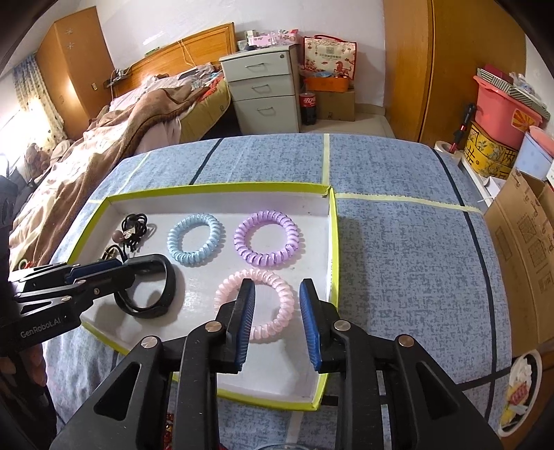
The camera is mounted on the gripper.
I'm trying to figure out how much farther back the spot at pixel (296,267) is than the spot at pixel (235,406). Any idea? Report lengths in centimetres. No need to be exact.
=> 5
Depth check: which is nearer the camera, the spot at pixel (207,365) or the spot at pixel (337,239)?
=> spot at pixel (207,365)
What's the spatial distance between the spot at pixel (207,365) and the spot at pixel (235,406)? Report lengths in centimetres. No need to be exact.
=> 8
In this image, which is closer: the spot at pixel (436,244) or the spot at pixel (229,385)?
=> spot at pixel (229,385)
The spot at pixel (124,238) is how far from the camera? Report lengths in centimetres. No need to be exact.
=> 19
Measure the spot at pixel (229,385) to the spot at pixel (337,239), straight line. Report lengths in centimetres. No need to be exact.
=> 12
